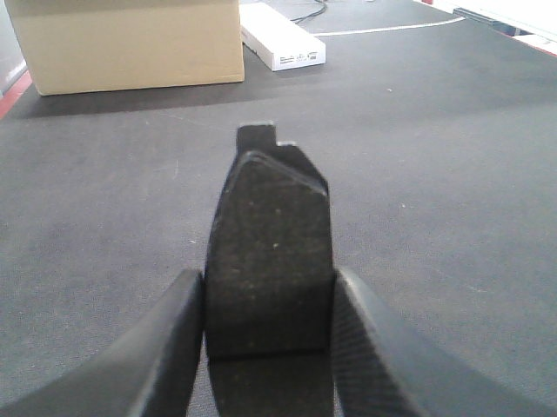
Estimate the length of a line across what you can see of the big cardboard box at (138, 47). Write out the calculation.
Real size ≈ 44.7 cm
Opposite edges: (21, 47), (241, 47)
Apparent size = 241 − 21 = 220 px
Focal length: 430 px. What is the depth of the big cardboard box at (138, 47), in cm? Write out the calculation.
Depth = focal length × real size ÷ apparent size = 430 × 44.7 ÷ 220 = 87.4 cm
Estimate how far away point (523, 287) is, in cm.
44.1
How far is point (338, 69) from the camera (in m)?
1.027
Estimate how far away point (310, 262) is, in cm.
11.9
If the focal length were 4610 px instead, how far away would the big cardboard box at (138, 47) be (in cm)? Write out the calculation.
Depth = focal length × real size ÷ apparent size = 4610 × 44.7 ÷ 220 = 936.7 cm
